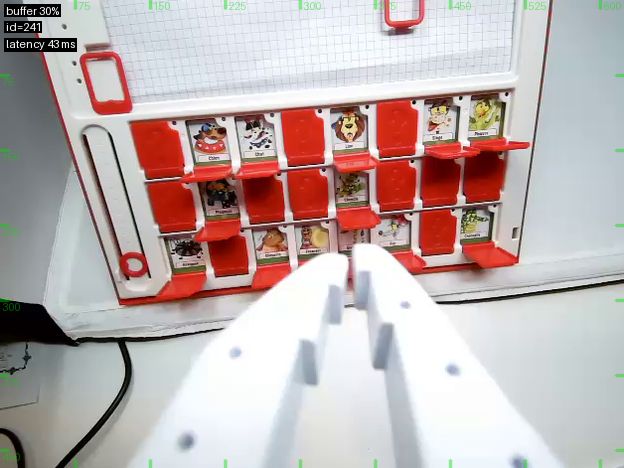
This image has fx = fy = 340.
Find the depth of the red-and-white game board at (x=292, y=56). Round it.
21 centimeters
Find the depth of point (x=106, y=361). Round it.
27 centimeters
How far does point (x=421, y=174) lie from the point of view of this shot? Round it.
25 centimeters
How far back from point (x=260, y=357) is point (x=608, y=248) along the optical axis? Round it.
23 centimeters
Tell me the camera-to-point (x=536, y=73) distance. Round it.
22 centimeters
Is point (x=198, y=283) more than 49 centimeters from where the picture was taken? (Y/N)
N
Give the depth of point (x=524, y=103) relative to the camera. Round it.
23 centimeters
